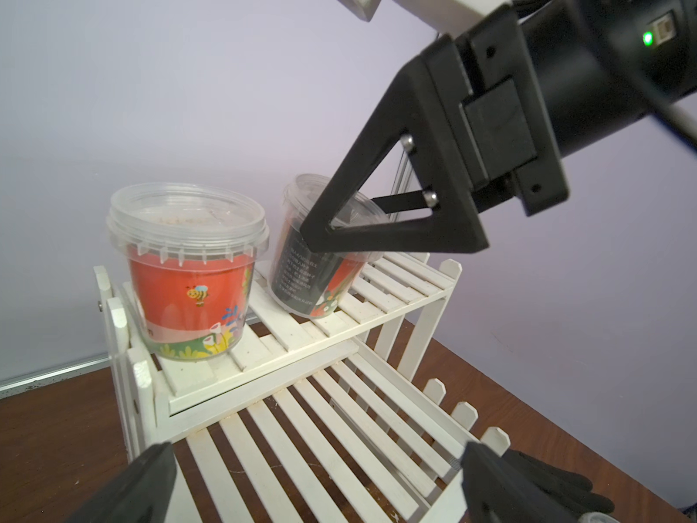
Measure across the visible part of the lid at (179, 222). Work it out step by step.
Physical size: about 6.4 cm
Opposite edges: (107, 222), (265, 222)
Size in pixels = 265 - 107 = 158 px
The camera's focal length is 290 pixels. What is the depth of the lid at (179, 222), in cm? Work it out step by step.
Distance from the camera = focal length * physical size / size in pixels = 290 * 6.4 / 158 = 11.7 cm
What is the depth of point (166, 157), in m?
0.437
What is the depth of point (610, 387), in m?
0.521
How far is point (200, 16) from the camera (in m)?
0.380
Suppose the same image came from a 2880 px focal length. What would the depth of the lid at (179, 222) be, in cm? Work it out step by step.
Distance from the camera = focal length * physical size / size in pixels = 2880 * 6.4 / 158 = 116.7 cm
